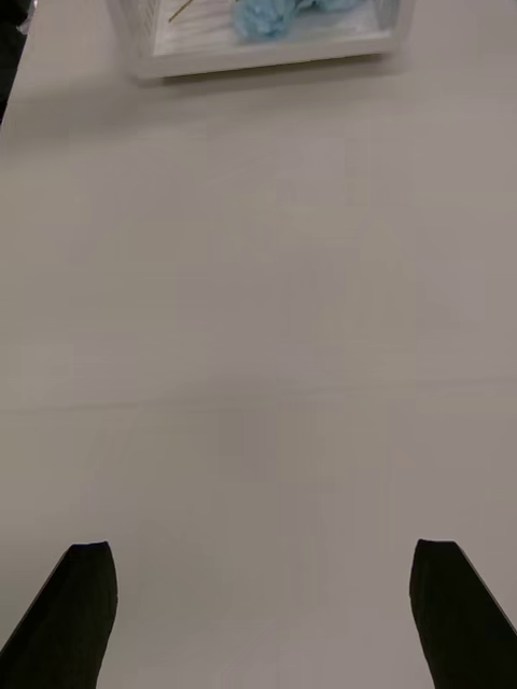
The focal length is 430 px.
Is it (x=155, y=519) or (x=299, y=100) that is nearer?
(x=155, y=519)

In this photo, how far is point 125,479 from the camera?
0.37 m

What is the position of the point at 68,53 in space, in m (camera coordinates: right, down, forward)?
(-0.284, -0.451, 0.644)

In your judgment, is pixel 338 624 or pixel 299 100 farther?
pixel 299 100

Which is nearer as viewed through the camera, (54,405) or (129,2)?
(54,405)

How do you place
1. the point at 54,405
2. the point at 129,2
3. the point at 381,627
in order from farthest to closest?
the point at 129,2 > the point at 54,405 > the point at 381,627

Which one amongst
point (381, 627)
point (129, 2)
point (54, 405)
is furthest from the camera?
point (129, 2)

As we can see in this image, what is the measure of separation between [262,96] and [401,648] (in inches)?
23.97

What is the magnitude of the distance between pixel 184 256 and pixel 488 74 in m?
0.45

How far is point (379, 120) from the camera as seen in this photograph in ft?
1.68

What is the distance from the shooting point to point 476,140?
1.585 feet

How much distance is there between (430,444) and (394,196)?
0.885 feet

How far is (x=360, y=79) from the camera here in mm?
547

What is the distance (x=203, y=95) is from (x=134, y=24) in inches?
4.50

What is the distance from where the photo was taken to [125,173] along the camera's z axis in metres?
0.52

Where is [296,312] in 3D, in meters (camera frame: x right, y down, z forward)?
(0.043, -0.033, 0.416)

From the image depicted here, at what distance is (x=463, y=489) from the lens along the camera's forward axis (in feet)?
1.10

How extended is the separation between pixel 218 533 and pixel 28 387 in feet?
0.77

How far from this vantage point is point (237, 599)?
0.32 m

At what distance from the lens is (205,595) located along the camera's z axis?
0.32 m

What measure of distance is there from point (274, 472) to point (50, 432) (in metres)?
0.21

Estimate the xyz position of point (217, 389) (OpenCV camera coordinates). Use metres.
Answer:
(-0.033, 0.040, 0.392)

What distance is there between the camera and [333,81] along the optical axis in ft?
1.81
